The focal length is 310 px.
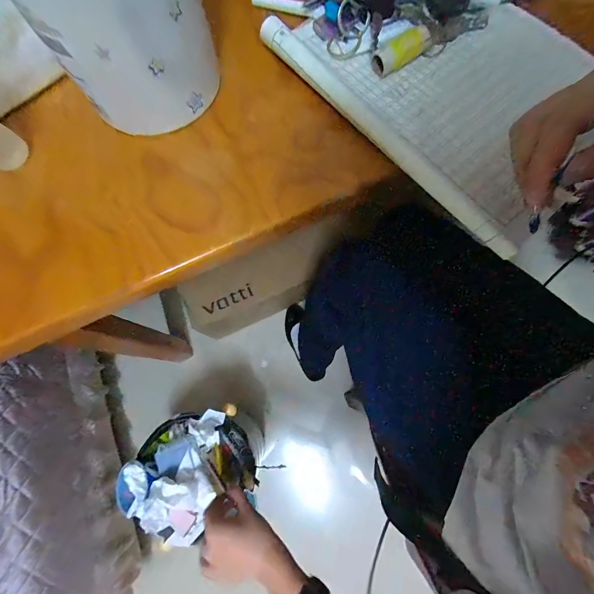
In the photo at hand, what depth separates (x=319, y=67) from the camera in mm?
246

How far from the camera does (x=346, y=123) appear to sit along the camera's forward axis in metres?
0.247

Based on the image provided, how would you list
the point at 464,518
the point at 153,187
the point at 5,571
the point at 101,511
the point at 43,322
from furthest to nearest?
the point at 101,511, the point at 5,571, the point at 464,518, the point at 153,187, the point at 43,322

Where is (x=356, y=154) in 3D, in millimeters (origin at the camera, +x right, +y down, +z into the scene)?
(47, -111, 245)

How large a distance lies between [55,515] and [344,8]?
0.854 meters

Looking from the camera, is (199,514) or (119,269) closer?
(119,269)

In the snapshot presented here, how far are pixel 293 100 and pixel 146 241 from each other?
6.68 inches

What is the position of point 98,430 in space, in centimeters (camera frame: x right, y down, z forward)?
(-48.1, 32.2, 75.6)

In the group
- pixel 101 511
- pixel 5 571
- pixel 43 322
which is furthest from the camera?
pixel 101 511

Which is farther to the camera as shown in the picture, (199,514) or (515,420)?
(199,514)

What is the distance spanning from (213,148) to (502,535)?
0.455 meters

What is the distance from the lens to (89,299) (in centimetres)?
22.5

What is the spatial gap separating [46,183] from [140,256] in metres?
0.102

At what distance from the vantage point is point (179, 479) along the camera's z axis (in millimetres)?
549

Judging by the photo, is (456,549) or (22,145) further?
(456,549)

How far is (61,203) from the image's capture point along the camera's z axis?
9.76 inches

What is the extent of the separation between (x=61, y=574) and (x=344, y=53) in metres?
0.864

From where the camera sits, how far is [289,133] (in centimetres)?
26.0

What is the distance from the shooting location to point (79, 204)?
247 mm

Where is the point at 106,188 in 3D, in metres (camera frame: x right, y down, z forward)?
(-0.152, -0.087, 0.250)

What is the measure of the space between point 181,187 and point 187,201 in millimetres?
13

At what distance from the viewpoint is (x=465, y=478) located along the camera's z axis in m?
0.358

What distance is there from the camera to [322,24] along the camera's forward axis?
271 mm
